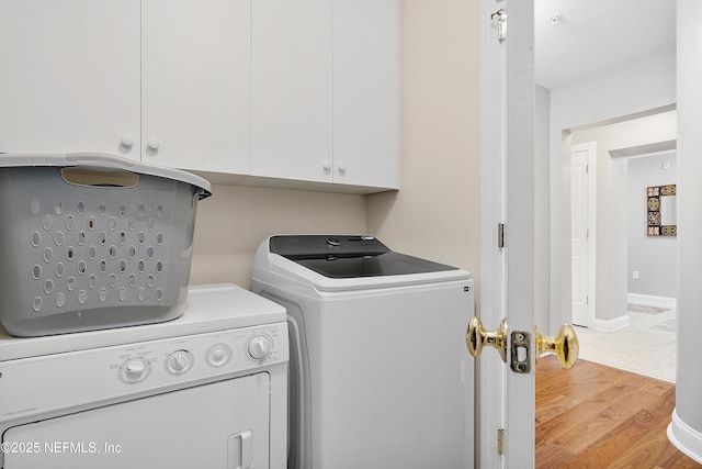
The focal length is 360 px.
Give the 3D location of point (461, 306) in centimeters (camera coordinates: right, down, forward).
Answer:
(43, 28, 142)

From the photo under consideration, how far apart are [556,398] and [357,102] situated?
234cm

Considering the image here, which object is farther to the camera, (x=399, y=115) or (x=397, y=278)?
(x=399, y=115)

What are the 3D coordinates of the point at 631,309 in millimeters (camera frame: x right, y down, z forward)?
(4287, 1141, 5566)

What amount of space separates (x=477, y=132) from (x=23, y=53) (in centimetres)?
157

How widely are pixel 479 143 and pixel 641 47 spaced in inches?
75.3

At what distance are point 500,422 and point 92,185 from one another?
5.22 feet

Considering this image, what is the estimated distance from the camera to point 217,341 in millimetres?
1018

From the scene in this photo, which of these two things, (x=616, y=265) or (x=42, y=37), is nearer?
(x=42, y=37)

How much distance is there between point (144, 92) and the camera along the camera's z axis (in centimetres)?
128

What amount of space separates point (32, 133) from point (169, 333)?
76 centimetres

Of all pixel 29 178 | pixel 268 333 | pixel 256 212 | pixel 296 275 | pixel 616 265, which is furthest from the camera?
pixel 616 265

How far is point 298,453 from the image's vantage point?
4.11 feet

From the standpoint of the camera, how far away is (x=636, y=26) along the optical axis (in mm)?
2273

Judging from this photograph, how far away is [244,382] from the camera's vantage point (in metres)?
1.06

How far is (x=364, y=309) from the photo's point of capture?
47.2 inches

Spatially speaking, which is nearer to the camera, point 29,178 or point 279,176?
point 29,178

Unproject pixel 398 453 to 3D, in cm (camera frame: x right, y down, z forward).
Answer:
(17, 76, 127)

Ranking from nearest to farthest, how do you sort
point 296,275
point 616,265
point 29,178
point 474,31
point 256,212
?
point 29,178
point 296,275
point 474,31
point 256,212
point 616,265

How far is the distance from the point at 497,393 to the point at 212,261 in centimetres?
135

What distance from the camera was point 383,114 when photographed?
1.84 meters

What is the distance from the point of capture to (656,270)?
5926mm

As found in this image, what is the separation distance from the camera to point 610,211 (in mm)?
4223
